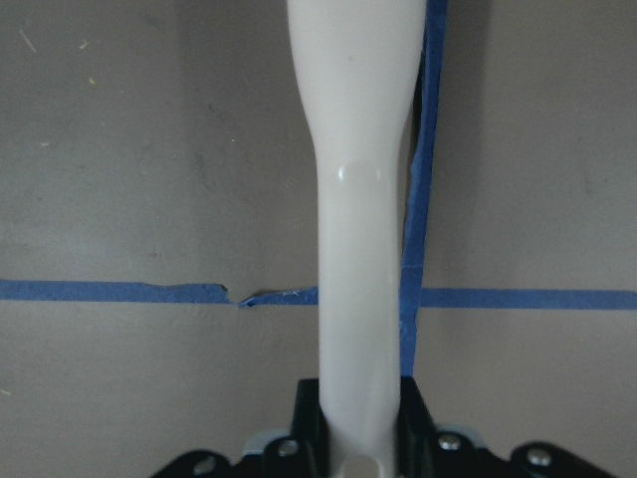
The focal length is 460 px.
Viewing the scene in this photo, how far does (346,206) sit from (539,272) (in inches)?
4.82

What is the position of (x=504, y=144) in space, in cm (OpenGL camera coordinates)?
(7.5, 3.9, -18.9)

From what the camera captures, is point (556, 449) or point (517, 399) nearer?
point (556, 449)

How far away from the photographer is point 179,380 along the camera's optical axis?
0.226 metres

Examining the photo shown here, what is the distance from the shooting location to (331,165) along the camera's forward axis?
13.1cm

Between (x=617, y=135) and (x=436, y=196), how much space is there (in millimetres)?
77

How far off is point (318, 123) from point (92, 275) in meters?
0.137

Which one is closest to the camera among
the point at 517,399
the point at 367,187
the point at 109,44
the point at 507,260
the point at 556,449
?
the point at 556,449

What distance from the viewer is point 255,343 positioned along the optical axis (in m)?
0.219

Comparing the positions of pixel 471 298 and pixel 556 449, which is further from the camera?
pixel 471 298

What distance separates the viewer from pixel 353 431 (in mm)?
130

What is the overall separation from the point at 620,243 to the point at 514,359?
0.071 m

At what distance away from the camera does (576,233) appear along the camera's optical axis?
201 millimetres

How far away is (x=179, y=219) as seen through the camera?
7.87 inches

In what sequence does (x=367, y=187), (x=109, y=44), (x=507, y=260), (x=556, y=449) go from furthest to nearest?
(x=507, y=260)
(x=109, y=44)
(x=367, y=187)
(x=556, y=449)

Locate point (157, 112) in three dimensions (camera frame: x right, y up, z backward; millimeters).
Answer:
(-65, 52, -186)

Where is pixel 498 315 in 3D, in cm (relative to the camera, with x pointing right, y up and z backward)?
(8.3, -3.5, -21.4)

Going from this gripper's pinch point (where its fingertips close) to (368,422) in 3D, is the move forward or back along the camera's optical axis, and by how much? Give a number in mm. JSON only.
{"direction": "back", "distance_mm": 30}

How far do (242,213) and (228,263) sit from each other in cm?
2.4

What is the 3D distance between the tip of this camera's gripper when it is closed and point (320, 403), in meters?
0.029

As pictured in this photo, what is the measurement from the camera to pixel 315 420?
0.425 ft

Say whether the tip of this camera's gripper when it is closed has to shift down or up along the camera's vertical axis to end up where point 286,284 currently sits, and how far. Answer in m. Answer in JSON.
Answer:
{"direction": "up", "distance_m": 0.038}

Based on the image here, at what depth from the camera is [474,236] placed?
7.95 inches

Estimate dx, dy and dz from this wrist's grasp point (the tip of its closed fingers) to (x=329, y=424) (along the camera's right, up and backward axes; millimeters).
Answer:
(-9, 5, 29)

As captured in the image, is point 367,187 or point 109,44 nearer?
point 367,187

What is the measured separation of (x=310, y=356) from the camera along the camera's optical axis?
0.727 ft

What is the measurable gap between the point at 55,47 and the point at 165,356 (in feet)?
0.460
